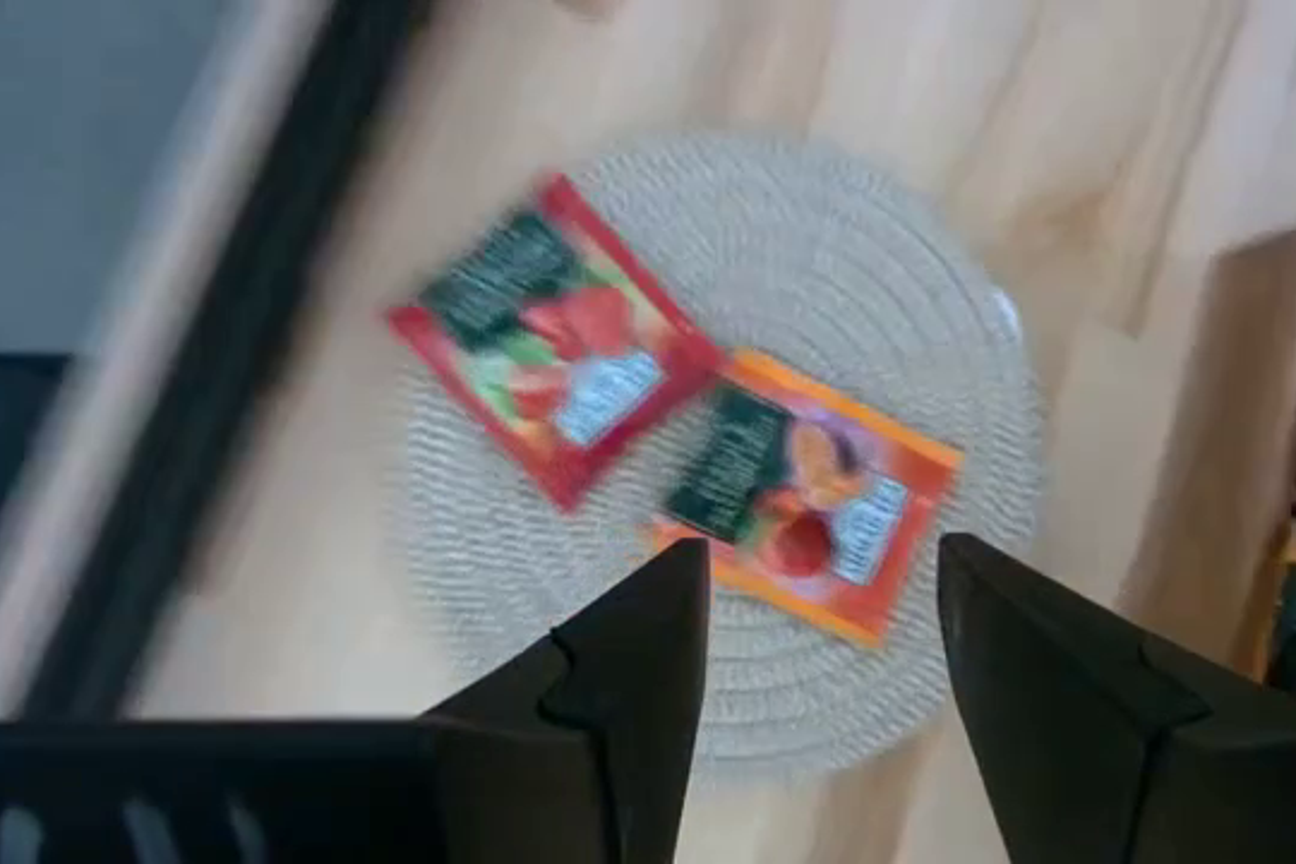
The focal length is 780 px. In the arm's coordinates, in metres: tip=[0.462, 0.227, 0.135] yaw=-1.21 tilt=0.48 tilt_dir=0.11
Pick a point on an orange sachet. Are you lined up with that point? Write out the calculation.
Orange sachet: pixel (807, 490)
Going straight down, the gripper lands at: (742, 552)
Gap right in the picture ≈ 0.019 m
Gap up in the picture ≈ 0.019 m
Picture right, in the arm's axes = (cos(yaw), sin(yaw)) = (cos(-1.21), sin(-1.21)) = (0.353, -0.936)
Picture up, in the arm's axes = (-sin(yaw), cos(yaw)) = (0.936, 0.353)
Move = gap right × picture right + gap up × picture up = 0.019 × (0.353, -0.936) + 0.019 × (0.936, 0.353) = (0.024, -0.011) m
Goal = tip + move = (0.462, 0.227) + (0.024, -0.011) = (0.486, 0.216) m
Distance to move = √(0.024² + (-0.011)²) = 0.026 m
Lined up (within 0.02 m)? 0.026 ≥ 0.02, so no
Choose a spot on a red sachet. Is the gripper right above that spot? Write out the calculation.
Red sachet: pixel (550, 339)
Going straight down, the gripper lands at: (742, 552)
Gap right in the picture ≈ -0.055 m
Gap up in the picture ≈ 0.060 m
Picture right, in the arm's axes = (cos(yaw), sin(yaw)) = (cos(-1.21), sin(-1.21)) = (0.353, -0.936)
Picture up, in the arm's axes = (-sin(yaw), cos(yaw)) = (0.936, 0.353)
Move = gap right × picture right + gap up × picture up = -0.055 × (0.353, -0.936) + 0.060 × (0.936, 0.353) = (0.037, 0.073) m
Goal = tip + move = (0.462, 0.227) + (0.037, 0.073) = (0.499, 0.300) m
Distance to move = √(0.037² + 0.073²) = 0.082 m
Lined up (within 0.02 m)? 0.082 ≥ 0.02, so no
